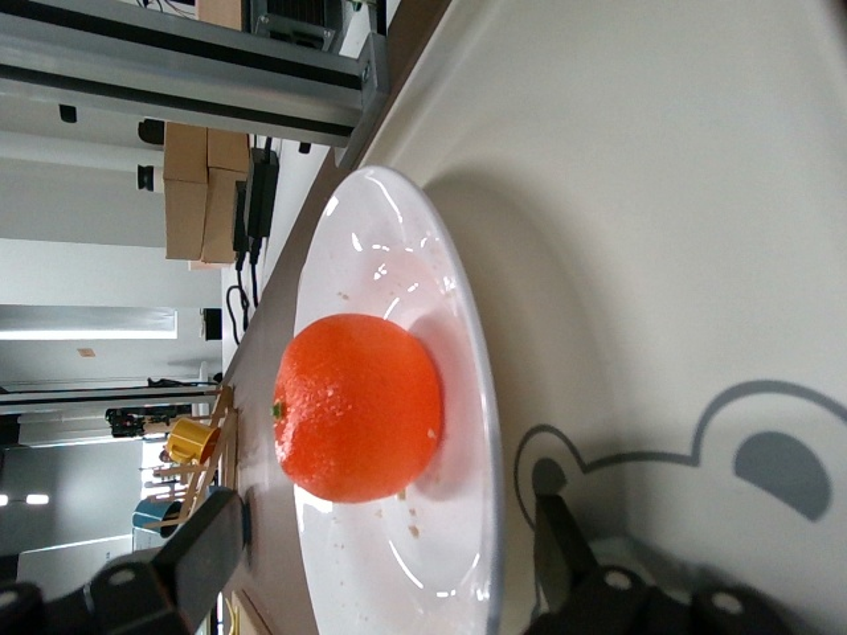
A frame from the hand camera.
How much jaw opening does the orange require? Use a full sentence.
For the orange, the width is 2.5 in.
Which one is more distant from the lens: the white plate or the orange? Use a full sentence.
As for the white plate and the orange, the farther away is the white plate.
